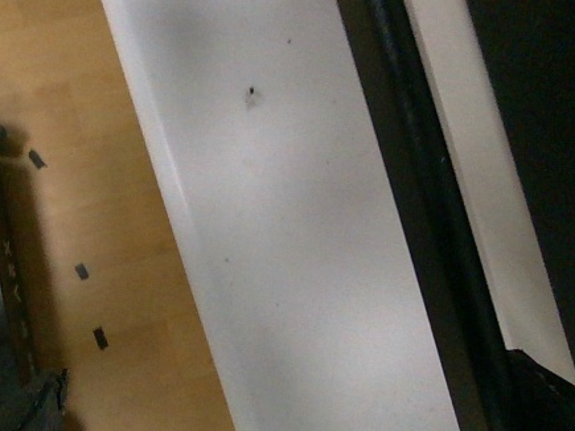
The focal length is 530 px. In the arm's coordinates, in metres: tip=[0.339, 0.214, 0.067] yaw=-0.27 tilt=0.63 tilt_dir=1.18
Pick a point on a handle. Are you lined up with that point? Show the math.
Handle: at (413, 195)
Spot straight below the gripper: (199, 332)
Error right in the image ≈ 0.024 m
Error up in the image ≈ 0.032 m
Image right, in the arm's axes = (cos(yaw), sin(yaw)) = (cos(-0.27), sin(-0.27)) = (0.964, -0.267)
Image up, in the arm's axes = (-sin(yaw), cos(yaw)) = (0.267, 0.964)
Move = error right · image right + error up · image up = 0.024 · (0.964, -0.267) + 0.032 · (0.267, 0.964) = (0.032, 0.024) m
New position = tip + move = (0.339, 0.214) + (0.032, 0.024) = (0.371, 0.238) m
Length of the move = √(0.032² + 0.024²) = 0.040 m
Lined up (within 0.02 m)? 0.040 ≥ 0.02, so no
